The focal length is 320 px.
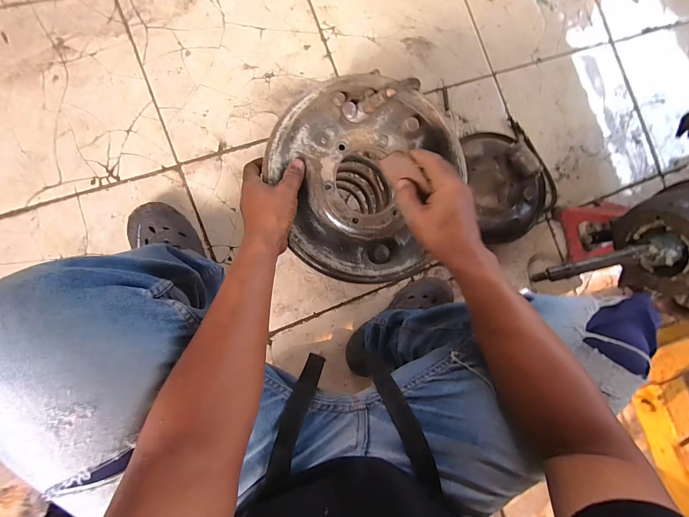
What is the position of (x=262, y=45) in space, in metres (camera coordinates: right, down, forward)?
(-0.184, -0.480, 0.724)

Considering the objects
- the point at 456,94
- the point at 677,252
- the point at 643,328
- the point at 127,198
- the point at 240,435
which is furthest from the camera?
the point at 456,94

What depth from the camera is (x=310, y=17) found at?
29.32 inches

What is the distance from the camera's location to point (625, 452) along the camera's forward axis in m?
0.272

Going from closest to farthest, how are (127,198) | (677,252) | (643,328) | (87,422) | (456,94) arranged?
(87,422)
(643,328)
(677,252)
(127,198)
(456,94)

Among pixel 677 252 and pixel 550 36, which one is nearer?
pixel 677 252

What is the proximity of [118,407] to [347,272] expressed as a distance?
26.8 cm

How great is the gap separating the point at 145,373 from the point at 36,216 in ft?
1.994

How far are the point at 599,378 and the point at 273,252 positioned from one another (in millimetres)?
375

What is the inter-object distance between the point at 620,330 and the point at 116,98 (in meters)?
0.929

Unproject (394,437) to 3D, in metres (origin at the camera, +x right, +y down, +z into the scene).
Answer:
(0.056, 0.204, 0.366)

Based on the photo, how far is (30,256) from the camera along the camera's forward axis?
0.620 metres

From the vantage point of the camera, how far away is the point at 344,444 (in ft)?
1.182

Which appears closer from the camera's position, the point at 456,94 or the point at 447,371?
the point at 447,371

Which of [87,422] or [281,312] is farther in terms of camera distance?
[281,312]

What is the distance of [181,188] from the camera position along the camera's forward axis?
0.684 metres

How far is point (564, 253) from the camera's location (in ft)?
2.754

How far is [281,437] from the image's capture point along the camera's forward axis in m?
0.334

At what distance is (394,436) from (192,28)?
87.1cm

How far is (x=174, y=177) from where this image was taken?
0.682 m

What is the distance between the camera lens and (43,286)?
0.757 ft

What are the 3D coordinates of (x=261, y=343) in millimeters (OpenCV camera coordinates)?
(-82, 84, 317)

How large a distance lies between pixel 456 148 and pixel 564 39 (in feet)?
2.514
